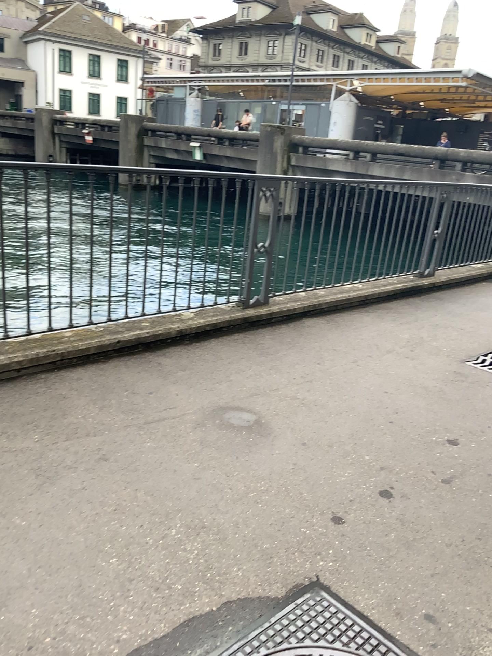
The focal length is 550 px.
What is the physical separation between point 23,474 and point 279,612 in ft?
3.79

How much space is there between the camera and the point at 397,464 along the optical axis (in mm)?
2543

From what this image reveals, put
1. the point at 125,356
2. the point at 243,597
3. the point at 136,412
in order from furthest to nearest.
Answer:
1. the point at 125,356
2. the point at 136,412
3. the point at 243,597

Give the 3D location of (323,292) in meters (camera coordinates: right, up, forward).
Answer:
(0.69, 0.25, 4.82)

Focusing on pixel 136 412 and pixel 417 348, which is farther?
pixel 417 348

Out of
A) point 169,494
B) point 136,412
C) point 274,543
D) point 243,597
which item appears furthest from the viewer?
point 136,412

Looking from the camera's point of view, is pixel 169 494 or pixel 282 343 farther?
pixel 282 343

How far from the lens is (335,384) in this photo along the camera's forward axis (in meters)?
3.36

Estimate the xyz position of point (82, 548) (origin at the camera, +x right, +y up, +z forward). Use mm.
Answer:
(-548, -765, 1838)

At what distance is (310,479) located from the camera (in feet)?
7.75

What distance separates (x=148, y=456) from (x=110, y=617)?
2.82 ft

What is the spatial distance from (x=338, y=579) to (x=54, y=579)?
0.91m

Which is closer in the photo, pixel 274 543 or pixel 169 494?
pixel 274 543

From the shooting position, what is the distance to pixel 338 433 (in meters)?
2.78

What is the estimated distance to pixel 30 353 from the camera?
121 inches

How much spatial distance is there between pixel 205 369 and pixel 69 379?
800mm

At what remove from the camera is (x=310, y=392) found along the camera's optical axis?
3215 mm

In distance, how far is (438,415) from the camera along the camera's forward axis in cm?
308

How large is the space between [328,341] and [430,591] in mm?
2384

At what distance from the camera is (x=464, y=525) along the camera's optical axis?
2.13 meters

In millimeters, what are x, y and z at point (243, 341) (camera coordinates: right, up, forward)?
(-11, -143, 3904)

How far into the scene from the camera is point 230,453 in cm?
250

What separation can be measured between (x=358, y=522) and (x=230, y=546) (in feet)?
1.72
